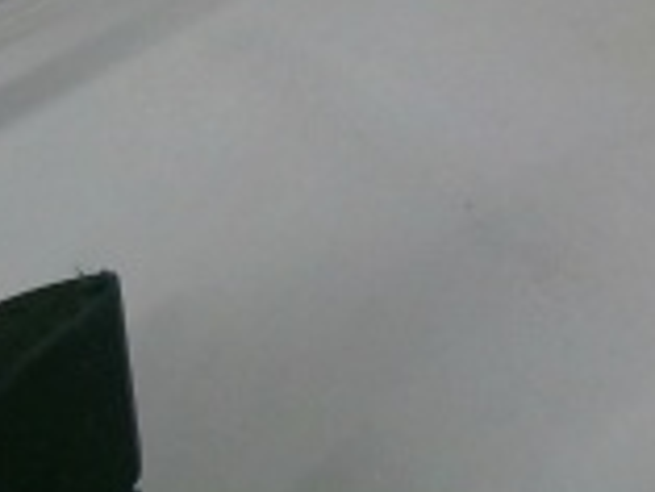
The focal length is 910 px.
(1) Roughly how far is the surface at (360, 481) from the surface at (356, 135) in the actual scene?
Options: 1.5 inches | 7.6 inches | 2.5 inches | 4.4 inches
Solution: 2.5 inches
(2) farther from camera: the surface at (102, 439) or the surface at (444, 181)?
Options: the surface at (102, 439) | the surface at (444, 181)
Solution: the surface at (444, 181)
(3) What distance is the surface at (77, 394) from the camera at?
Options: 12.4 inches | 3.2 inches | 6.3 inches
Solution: 3.2 inches
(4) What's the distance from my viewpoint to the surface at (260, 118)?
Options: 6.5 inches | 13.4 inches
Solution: 6.5 inches
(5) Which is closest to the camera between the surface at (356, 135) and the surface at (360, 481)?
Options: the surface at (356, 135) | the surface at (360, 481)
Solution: the surface at (360, 481)
